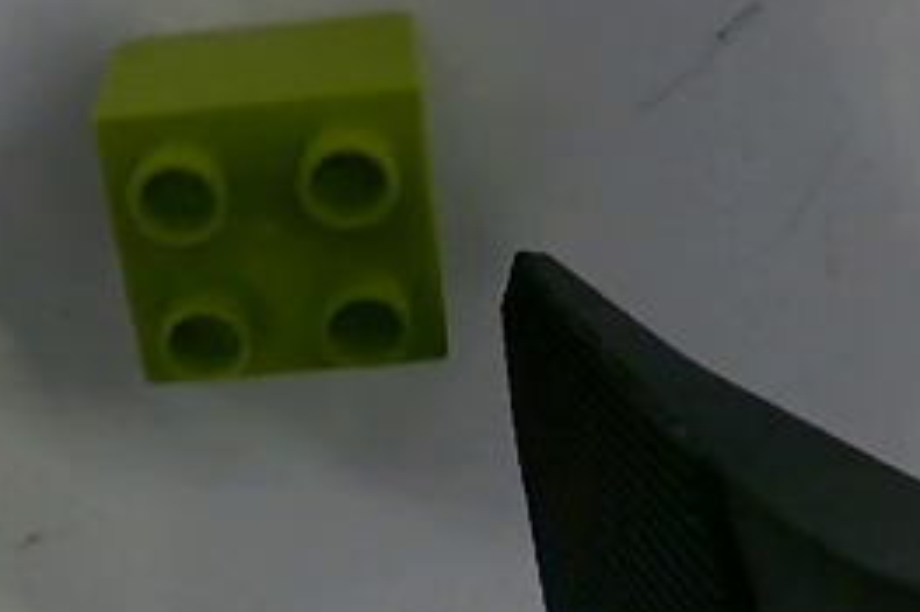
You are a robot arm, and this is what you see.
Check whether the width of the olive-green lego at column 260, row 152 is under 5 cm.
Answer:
yes
